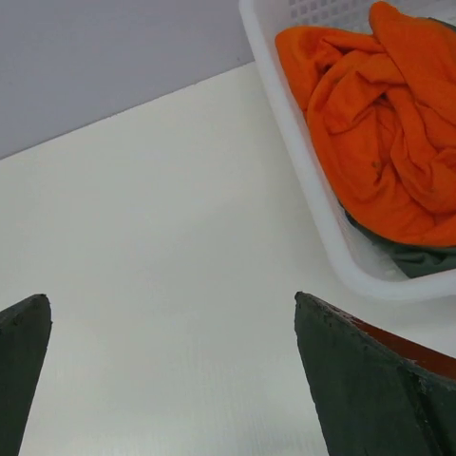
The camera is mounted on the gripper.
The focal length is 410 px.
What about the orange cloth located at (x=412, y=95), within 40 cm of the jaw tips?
yes
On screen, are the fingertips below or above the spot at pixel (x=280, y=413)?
above
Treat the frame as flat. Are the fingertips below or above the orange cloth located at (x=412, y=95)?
below
